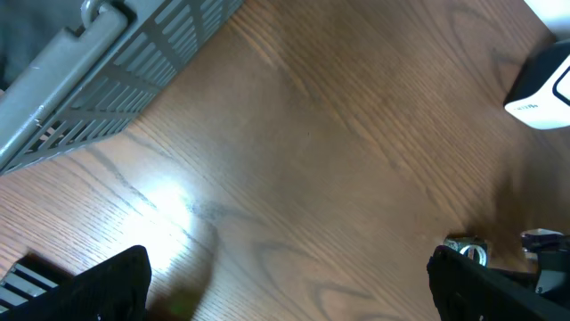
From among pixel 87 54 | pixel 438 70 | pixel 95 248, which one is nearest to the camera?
pixel 87 54

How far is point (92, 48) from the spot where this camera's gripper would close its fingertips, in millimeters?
137

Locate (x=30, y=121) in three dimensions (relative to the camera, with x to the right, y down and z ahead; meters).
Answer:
(-0.125, -0.019, 0.139)

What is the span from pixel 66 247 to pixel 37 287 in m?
0.051

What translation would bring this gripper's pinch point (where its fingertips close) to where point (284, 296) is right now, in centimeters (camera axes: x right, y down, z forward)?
(-0.3, 17.1, 34.0)

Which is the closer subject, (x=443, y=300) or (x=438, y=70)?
(x=443, y=300)

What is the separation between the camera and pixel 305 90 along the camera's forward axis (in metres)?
0.411

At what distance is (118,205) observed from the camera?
0.378m

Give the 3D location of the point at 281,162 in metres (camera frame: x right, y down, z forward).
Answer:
(-0.007, 0.002, 0.415)

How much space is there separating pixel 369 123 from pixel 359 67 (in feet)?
0.274

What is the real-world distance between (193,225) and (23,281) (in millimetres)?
204

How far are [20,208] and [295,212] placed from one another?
0.352 meters

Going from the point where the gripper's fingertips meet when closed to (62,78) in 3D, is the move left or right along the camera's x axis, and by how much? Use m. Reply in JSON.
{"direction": "left", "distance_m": 0.108}

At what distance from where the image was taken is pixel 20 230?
14.12 inches

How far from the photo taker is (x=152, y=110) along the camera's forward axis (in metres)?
0.375

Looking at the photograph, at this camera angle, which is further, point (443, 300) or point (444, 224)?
point (444, 224)

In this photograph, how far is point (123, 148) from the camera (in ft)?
1.223

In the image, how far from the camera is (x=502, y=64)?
473mm

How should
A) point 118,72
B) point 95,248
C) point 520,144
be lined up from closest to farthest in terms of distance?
point 118,72 → point 95,248 → point 520,144

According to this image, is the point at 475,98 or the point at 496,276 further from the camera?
the point at 475,98

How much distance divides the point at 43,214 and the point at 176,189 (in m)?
0.165

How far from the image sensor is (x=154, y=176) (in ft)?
1.258

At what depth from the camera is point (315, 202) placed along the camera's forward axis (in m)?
0.431

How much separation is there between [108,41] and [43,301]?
5.00 inches

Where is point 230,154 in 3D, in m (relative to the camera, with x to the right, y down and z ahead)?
(-0.078, -0.009, 0.400)

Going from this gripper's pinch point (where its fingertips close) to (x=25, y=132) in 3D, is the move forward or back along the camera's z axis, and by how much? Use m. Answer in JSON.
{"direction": "forward", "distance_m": 0.046}

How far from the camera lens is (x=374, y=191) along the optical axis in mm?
448
